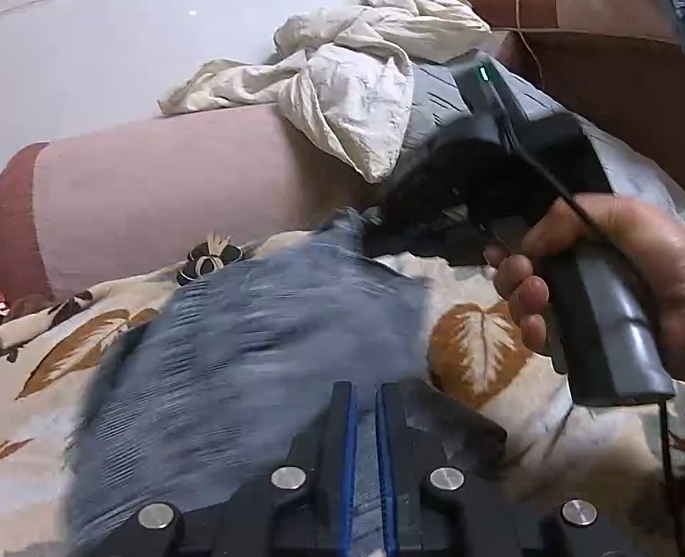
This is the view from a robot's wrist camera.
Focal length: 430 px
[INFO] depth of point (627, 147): 21.7 inches
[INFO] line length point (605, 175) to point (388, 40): 22.3 inches
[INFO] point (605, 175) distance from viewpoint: 6.4 inches
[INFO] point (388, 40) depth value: 24.2 inches
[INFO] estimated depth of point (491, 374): 12.9 inches
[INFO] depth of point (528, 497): 8.1 inches
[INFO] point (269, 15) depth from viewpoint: 30.4 inches
